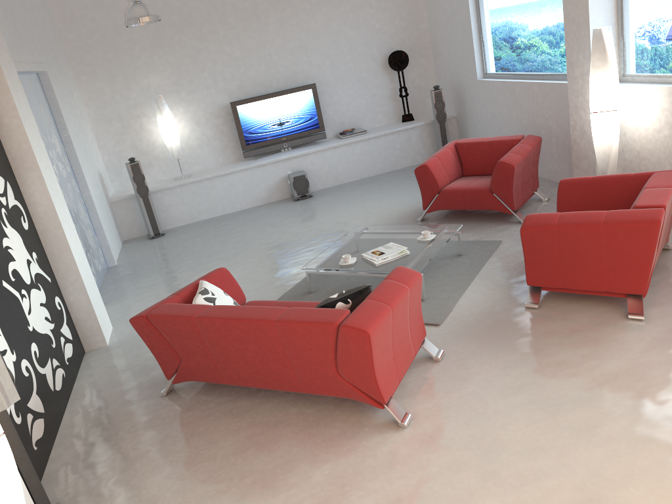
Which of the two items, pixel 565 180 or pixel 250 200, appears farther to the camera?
pixel 250 200

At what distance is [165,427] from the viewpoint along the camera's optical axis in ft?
12.7

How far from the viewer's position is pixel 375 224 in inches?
277

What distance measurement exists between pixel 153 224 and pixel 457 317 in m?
5.38

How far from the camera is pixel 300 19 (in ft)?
29.4

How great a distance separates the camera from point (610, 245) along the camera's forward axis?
3.94 metres

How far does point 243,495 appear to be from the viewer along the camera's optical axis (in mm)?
3135

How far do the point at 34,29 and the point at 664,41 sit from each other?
666 centimetres

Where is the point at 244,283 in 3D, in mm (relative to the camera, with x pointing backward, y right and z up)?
(-6046, -951, -331)

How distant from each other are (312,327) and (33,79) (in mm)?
5153

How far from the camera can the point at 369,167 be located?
929 centimetres

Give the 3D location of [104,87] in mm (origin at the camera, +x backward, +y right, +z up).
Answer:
(-8556, -3411, 2417)

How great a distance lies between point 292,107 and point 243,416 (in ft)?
20.4

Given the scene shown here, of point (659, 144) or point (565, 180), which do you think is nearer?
point (565, 180)

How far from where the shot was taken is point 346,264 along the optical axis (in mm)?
5127

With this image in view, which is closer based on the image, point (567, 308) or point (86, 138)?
point (567, 308)

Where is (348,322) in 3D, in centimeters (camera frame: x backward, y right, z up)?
(-317, 7, -38)

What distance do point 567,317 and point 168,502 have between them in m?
2.90

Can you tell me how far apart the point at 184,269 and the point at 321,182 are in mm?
3062

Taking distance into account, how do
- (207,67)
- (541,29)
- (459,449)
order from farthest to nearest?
(207,67)
(541,29)
(459,449)

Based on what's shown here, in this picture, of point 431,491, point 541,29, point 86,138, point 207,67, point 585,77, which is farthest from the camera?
point 207,67

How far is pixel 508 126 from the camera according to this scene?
25.8 feet

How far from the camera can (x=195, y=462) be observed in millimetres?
3472
